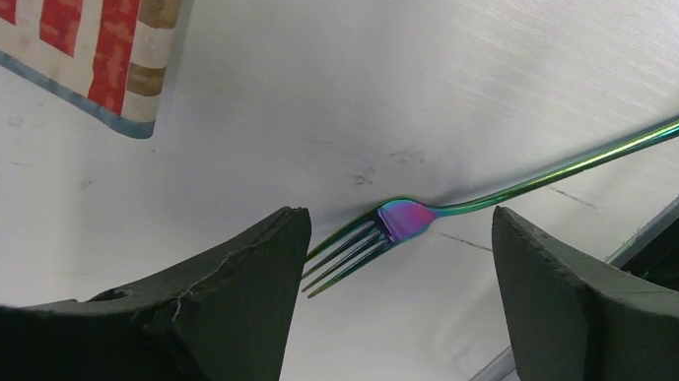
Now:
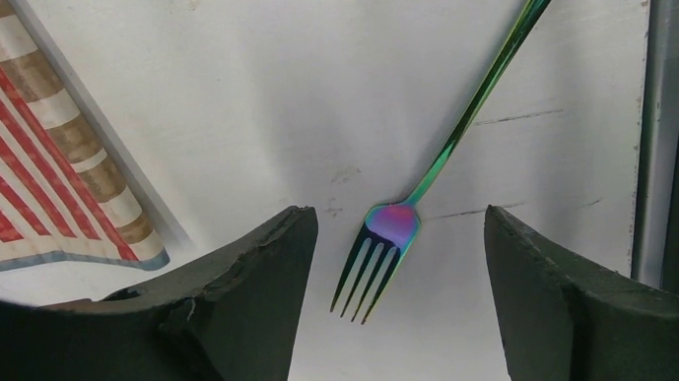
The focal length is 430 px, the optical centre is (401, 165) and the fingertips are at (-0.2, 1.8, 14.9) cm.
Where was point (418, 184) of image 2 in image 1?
[459, 204]
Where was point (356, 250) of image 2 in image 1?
[352, 226]
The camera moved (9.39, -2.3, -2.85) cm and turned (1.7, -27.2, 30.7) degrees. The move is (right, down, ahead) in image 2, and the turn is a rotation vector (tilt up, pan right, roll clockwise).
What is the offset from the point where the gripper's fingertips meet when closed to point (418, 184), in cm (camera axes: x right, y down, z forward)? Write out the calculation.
Same point in image 1: (459, 204)
Lens distortion: small
Without the rotation = (459, 204) rotated by (-1.7, 27.2, -30.7) degrees = (709, 121)
Disparity in x = 709 − 418 = 291 px
Pixels from centre = 709 − 401 = 308 px
Depth = (focal length × move right − pixels from centre × move ahead) ÷ disparity = (430 × 9.39 − 308 × (-2.85)) ÷ 291 = (4037.7 − (-877.8)) ÷ 291 = 4915.5 ÷ 291 = 16.9 cm
Right of the camera = (x − centre x) × depth ÷ focal length = (418 − 401) × 16.9 ÷ 430 = 0.7 cm
Down from the camera = (y − centre y) × depth ÷ focal length = (184 − 165) × 16.9 ÷ 430 = 0.7 cm
Offset = (right, down, depth) − fingertips = (0.7, 0.7, 16.9) − (-0.2, 1.8, 14.9) = (0.9, -1.1, 2.0) cm
Would closing now pinch that exact spot? no
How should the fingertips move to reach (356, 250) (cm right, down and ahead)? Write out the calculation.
Same point in image 1: (352, 226)
Lens distortion: small
Without the rotation = (352, 226) rotated by (-1.7, 27.2, -30.7) degrees = (600, 204)
Disparity in x = 600 − 356 = 244 px
Pixels from centre = 600 − 401 = 199 px
Depth = (focal length × move right − pixels from centre × move ahead) ÷ disparity = (430 × 9.39 − 199 × (-2.85)) ÷ 244 = (4037.7 − (-567.15)) ÷ 244 = 4604.85 ÷ 244 = 18.9 cm
Right of the camera = (x − centre x) × depth ÷ focal length = (356 − 401) × 18.9 ÷ 430 = -2.0 cm
Down from the camera = (y − centre y) × depth ÷ focal length = (250 − 165) × 18.9 ÷ 430 = 3.7 cm
Offset = (right, down, depth) − fingertips = (-2.0, 3.7, 18.9) − (-0.2, 1.8, 14.9) = (-1.8, 1.9, 4.0) cm
Would closing now pinch that exact spot? no
